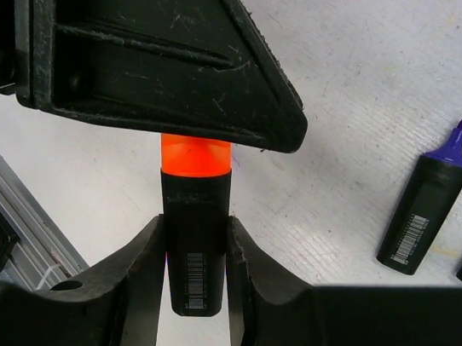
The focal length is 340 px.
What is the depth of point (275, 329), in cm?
4.8
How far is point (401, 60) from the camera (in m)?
0.213
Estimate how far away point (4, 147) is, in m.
0.401
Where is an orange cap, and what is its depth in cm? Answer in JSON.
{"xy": [195, 158], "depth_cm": 12.2}
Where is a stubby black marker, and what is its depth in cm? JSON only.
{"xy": [197, 251], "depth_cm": 13.8}
